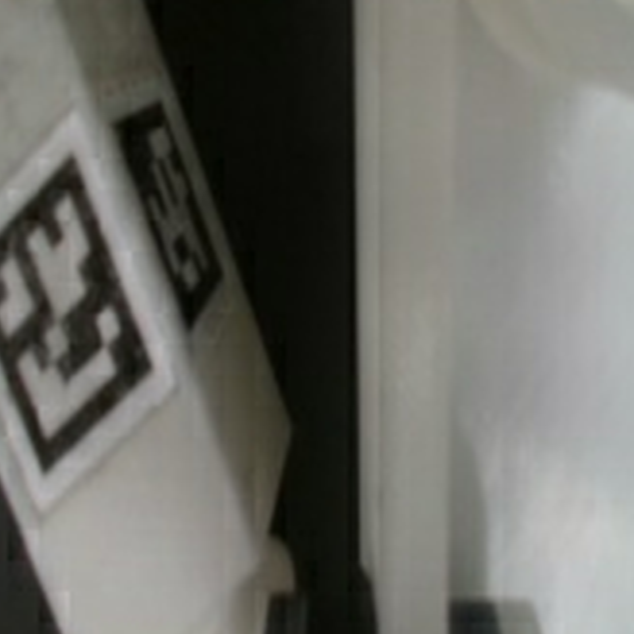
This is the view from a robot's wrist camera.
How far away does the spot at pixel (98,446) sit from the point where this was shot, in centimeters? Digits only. 9.1
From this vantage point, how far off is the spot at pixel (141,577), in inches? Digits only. 3.7
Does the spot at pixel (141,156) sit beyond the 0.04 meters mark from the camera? yes
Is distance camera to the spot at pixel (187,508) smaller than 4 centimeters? no
